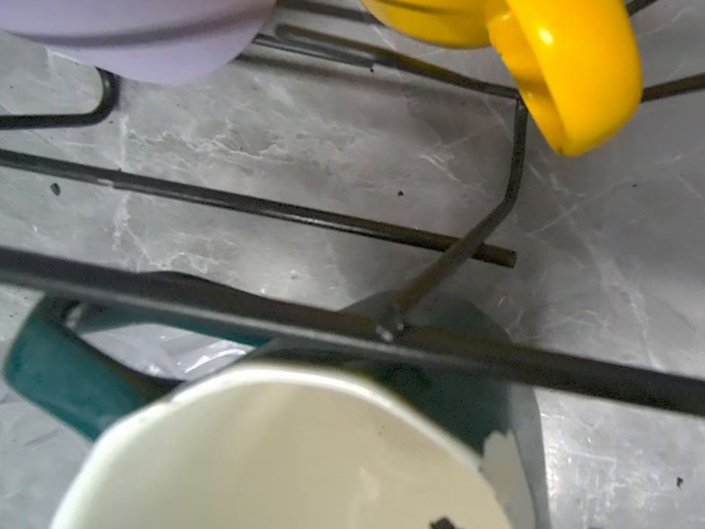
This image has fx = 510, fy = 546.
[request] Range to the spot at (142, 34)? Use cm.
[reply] 14.8
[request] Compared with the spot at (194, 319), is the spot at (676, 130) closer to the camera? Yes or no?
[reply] no
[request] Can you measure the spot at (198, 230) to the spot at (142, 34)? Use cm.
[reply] 8.0
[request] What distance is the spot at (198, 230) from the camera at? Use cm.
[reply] 21.6
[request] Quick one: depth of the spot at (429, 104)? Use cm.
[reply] 17.9
